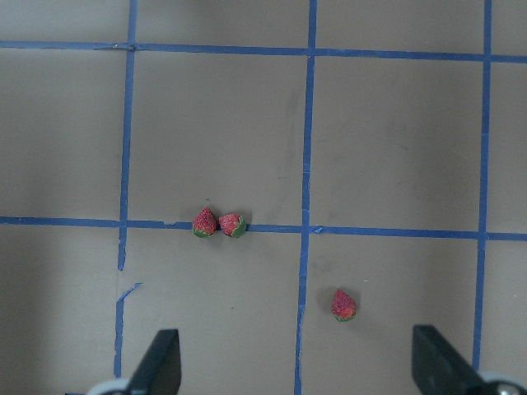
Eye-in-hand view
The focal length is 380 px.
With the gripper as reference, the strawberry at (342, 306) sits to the right.
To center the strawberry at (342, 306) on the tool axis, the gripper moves 8.3 centimeters to the right and 11.1 centimeters down.
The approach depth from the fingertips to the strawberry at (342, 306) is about 31.4 centimeters.
